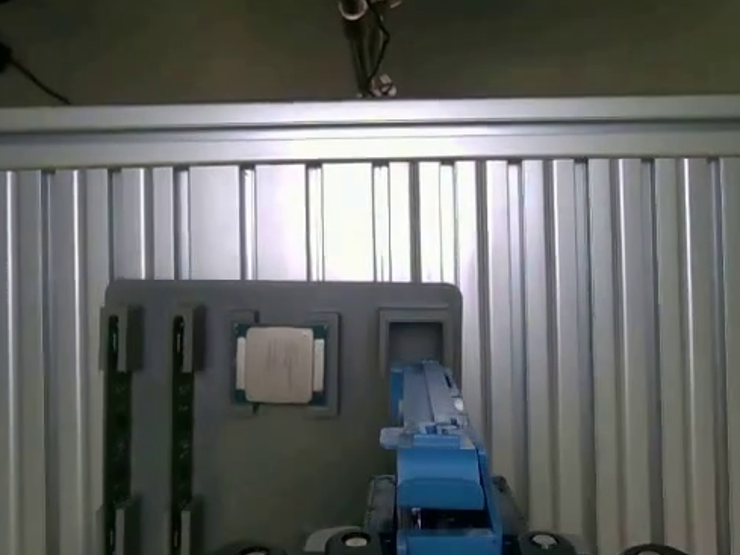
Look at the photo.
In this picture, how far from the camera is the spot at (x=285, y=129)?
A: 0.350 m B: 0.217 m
A

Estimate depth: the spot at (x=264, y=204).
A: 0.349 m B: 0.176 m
A

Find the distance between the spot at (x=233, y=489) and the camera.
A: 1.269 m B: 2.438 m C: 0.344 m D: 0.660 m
C

